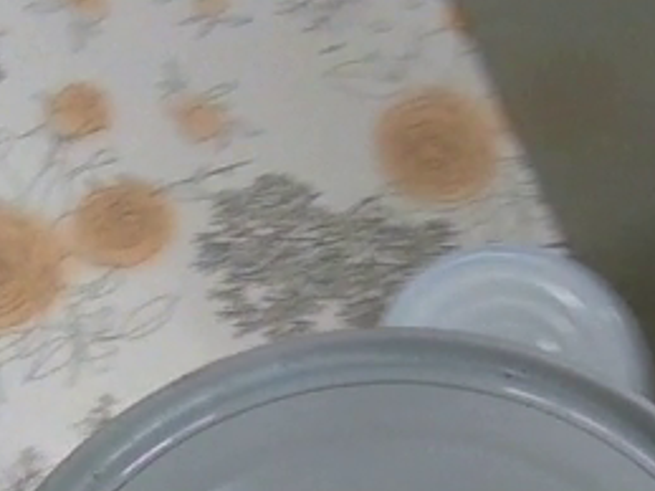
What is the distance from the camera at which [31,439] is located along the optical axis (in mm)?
289

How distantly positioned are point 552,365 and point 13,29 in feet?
0.948

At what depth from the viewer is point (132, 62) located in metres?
0.332

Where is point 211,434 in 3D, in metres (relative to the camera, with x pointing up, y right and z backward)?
(-0.015, -0.009, -0.077)

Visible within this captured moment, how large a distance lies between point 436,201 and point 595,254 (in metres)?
0.056

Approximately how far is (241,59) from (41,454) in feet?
0.470

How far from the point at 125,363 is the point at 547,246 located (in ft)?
0.473

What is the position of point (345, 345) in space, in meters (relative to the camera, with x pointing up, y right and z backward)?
(-0.008, 0.001, -0.078)

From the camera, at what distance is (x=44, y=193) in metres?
0.314

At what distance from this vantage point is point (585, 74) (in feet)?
0.949

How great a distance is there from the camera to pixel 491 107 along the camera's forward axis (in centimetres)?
34.7

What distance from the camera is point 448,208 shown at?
0.333m

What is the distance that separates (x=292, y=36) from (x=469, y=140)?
0.227 ft

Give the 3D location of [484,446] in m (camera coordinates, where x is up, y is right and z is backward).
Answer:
(-0.016, 0.012, -0.076)

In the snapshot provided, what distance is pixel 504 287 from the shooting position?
0.259 m

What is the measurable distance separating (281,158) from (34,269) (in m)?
0.086

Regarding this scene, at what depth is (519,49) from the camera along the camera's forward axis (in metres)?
0.321

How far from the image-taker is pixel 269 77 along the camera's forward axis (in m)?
0.338
